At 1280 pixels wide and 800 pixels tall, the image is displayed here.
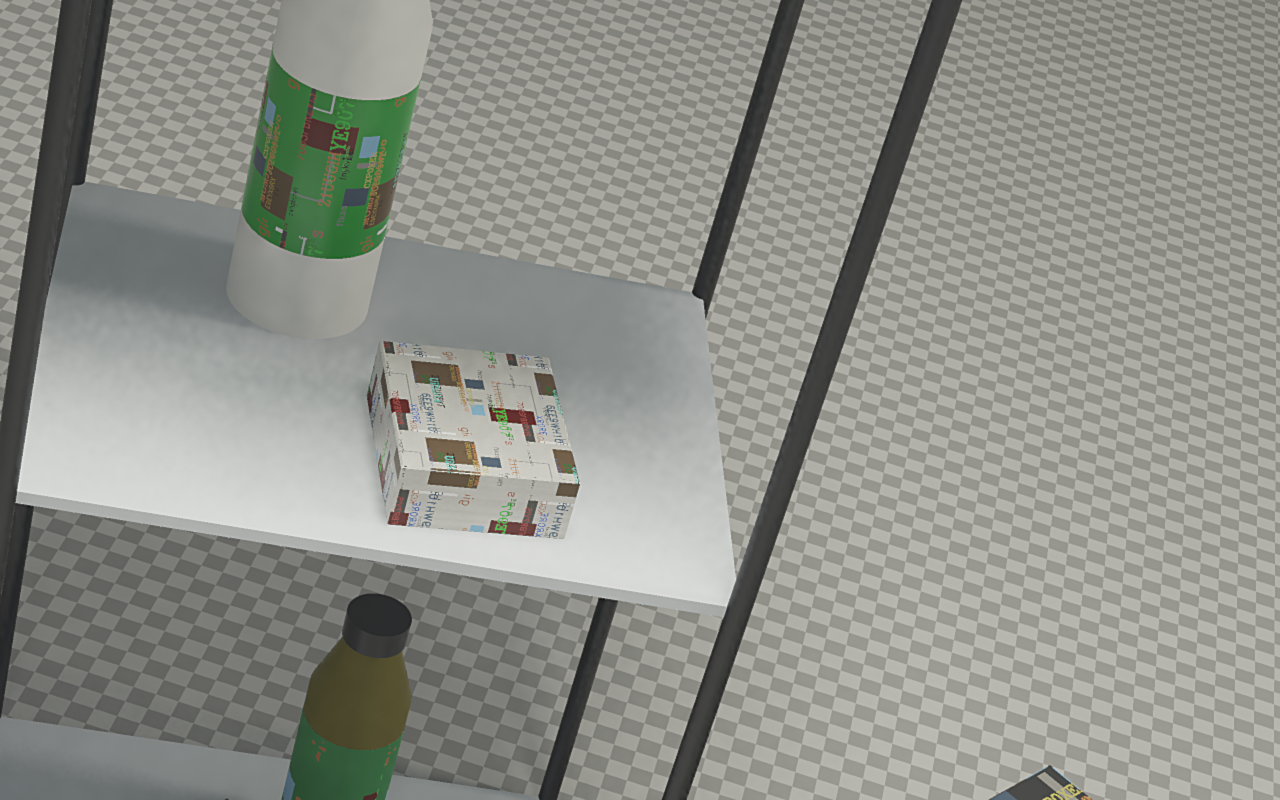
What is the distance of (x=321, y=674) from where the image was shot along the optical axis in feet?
4.288

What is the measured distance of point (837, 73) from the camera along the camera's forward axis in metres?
2.203

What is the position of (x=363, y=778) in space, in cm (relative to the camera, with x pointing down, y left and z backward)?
(17.6, 12.8, -132.1)

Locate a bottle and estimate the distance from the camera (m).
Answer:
(355, 708), 1.298 m

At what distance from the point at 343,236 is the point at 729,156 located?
933 millimetres

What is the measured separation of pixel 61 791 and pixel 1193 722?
2.155 ft

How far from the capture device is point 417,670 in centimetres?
151.2

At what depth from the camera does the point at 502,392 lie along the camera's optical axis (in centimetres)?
112.3

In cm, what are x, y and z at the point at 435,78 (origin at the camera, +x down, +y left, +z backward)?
(-23.1, 14.7, -204.1)

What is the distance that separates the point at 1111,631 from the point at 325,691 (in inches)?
22.75

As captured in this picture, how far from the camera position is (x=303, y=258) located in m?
1.148

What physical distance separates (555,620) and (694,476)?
16.97 inches

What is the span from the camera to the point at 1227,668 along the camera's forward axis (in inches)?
66.61

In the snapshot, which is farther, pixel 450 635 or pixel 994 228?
pixel 994 228

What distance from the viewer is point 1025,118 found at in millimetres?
2219

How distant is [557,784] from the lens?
1.437 m

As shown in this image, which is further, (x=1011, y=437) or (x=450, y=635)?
(x=1011, y=437)

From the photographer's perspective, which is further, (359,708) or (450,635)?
(450,635)
